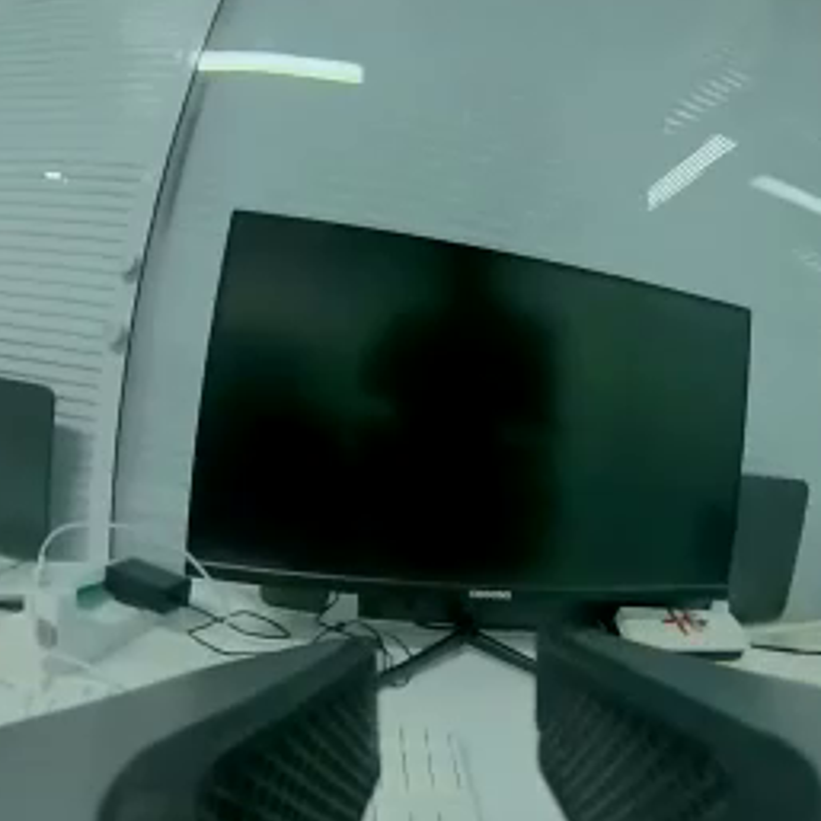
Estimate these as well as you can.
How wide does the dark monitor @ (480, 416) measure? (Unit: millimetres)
About 355 millimetres
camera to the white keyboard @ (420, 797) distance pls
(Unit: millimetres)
About 280 millimetres
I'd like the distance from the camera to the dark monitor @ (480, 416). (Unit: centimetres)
About 47.8 centimetres
